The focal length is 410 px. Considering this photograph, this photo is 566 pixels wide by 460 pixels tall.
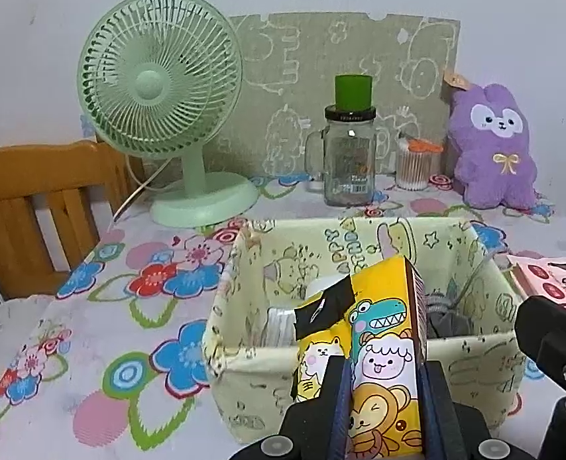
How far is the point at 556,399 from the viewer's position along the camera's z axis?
248 mm

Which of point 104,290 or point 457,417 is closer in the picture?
point 457,417

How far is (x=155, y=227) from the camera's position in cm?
58.1

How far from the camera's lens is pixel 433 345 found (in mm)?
200

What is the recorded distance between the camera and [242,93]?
669 millimetres

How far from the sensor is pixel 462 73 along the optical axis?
61.0cm

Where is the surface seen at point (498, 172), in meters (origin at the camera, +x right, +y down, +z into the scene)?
(0.309, -0.090, 0.534)

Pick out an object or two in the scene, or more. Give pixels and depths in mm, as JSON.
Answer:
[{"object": "yellow cartoon tissue pack", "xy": [379, 366], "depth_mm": 109}, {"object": "pale yellow fabric basket", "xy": [256, 372], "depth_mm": 210}, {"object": "green fan", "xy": [164, 98], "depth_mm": 450}, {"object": "purple plush", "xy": [496, 144], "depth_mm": 540}, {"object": "cotton-swab cup", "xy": [419, 163], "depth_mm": 606}]

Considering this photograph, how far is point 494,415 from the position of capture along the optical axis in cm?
22.9

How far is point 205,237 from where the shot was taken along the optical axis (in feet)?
1.749

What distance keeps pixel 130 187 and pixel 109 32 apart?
33.9cm

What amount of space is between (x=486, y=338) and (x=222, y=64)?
404 mm

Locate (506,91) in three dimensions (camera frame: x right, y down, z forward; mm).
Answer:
(363, -246, 587)

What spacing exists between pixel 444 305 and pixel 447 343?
10.0 centimetres

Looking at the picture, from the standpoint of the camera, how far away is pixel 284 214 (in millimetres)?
583

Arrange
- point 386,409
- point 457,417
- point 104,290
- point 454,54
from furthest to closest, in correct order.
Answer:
1. point 454,54
2. point 104,290
3. point 386,409
4. point 457,417

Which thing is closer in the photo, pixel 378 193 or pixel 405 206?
pixel 405 206

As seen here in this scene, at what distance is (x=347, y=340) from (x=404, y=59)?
0.607m
